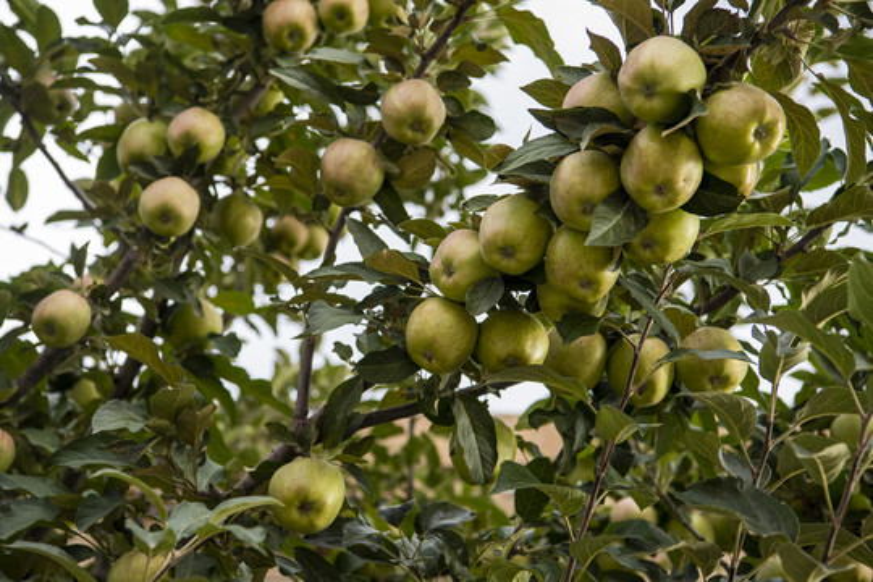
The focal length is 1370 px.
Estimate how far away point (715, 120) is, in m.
1.128
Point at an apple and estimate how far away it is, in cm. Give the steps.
Pixel: (660, 80)
Edge pixels: (634, 113), (687, 46)
Span in the image = √((687 − 634)² + (113 − 46)²) = 85 px
Real span ≈ 7.1 cm
Depth = focal length × real span ÷ span in the image = 1370 × 7.1 ÷ 85 = 114.4 cm
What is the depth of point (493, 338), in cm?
127.3
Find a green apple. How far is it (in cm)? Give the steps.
Pixel: (739, 125)
Edge pixels: (697, 141), (781, 109)
Span in the image = √((781 − 697)² + (141 − 109)²) = 90 px
Real span ≈ 7.4 cm
Depth = focal length × real span ÷ span in the image = 1370 × 7.4 ÷ 90 = 112.6 cm
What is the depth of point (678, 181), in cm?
112.5
